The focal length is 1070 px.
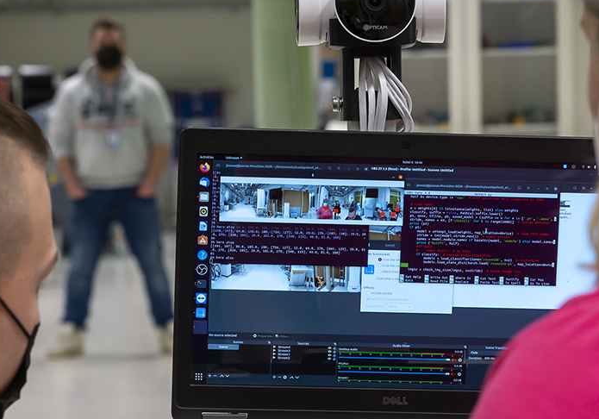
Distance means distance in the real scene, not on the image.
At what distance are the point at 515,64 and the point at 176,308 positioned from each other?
5.55 metres

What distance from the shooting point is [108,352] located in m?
5.23

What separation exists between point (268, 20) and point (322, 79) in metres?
0.87

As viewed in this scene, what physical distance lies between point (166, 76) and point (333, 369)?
15.4 m

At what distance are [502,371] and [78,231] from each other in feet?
15.5

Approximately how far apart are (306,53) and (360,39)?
26.0 ft

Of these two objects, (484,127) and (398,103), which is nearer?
(398,103)

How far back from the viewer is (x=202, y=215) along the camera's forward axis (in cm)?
112

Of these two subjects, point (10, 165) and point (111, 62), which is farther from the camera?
point (111, 62)

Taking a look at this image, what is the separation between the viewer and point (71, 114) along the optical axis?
512 centimetres

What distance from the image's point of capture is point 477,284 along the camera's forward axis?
1.15 meters

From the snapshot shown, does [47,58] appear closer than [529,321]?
No

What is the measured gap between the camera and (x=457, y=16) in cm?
628

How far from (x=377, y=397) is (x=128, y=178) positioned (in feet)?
13.4

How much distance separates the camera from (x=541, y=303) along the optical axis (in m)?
1.16

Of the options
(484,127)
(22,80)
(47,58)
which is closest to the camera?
(484,127)

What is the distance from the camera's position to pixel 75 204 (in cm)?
514

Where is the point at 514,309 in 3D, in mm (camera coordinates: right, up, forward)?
(230, -107, 1154)

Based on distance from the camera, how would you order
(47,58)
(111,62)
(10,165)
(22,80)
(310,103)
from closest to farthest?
1. (10,165)
2. (111,62)
3. (310,103)
4. (22,80)
5. (47,58)

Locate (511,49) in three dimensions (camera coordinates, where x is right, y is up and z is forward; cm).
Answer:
(123, 93, 629)

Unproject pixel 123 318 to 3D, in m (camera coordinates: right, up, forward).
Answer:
(-1.06, -0.66, 6.43)

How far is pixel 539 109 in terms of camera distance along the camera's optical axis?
644cm

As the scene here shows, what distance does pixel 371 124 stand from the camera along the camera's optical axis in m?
1.22
